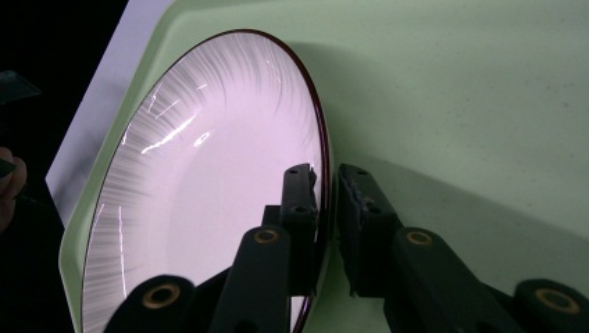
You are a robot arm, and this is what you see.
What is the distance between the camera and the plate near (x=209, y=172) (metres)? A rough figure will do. 0.18 m.
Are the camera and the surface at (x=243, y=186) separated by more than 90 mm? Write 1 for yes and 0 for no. 1
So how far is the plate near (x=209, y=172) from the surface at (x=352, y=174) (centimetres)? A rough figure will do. 11 cm.
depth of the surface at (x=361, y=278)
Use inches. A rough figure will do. 3 in.
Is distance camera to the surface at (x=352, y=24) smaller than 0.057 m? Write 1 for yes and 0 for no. 0
